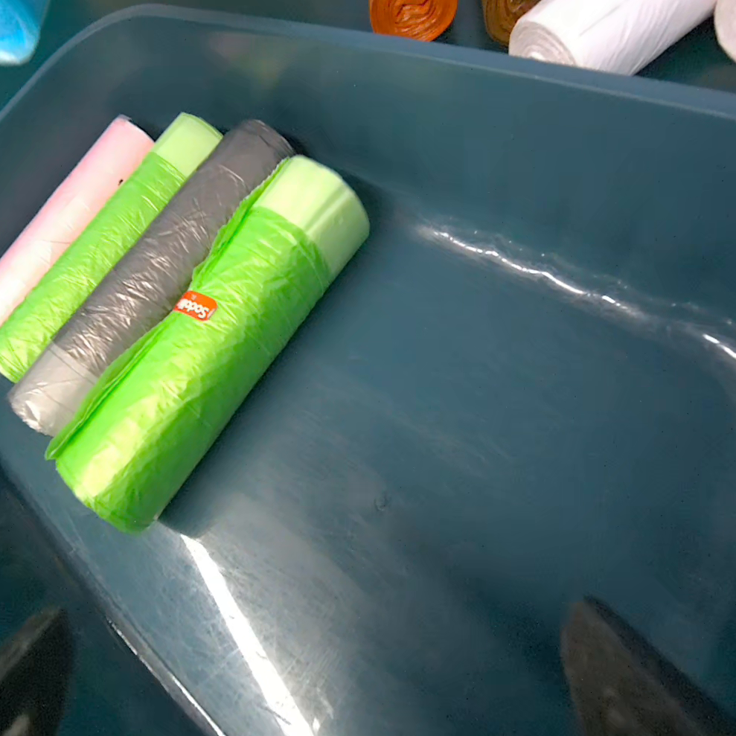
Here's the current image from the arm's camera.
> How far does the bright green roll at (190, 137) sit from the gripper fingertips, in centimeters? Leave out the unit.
22.7
